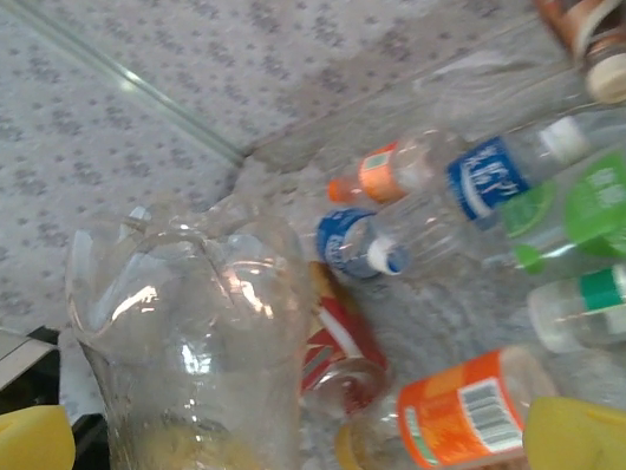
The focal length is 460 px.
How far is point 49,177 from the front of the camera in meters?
0.712

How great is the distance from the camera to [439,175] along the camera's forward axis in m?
0.368

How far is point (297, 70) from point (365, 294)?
1.224 ft

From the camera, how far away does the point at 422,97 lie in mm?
541

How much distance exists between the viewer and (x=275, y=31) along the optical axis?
61.3cm

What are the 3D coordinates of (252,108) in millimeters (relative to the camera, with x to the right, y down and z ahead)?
(-104, -216, 786)

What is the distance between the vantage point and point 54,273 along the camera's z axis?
702mm

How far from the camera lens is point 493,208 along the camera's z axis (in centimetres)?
33.1

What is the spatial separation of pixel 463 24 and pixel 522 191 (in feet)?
0.930

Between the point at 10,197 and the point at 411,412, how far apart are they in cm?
67.1

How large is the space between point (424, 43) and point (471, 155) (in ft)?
0.878

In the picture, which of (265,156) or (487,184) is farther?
(265,156)

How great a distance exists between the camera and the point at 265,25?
1.994 ft

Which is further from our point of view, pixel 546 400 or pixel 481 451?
pixel 481 451

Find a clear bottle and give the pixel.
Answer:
(197, 354)

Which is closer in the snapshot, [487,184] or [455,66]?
[487,184]

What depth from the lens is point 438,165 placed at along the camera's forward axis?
1.296 feet

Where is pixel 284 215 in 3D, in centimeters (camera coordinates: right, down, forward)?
(-4.1, -2.7, 65.4)
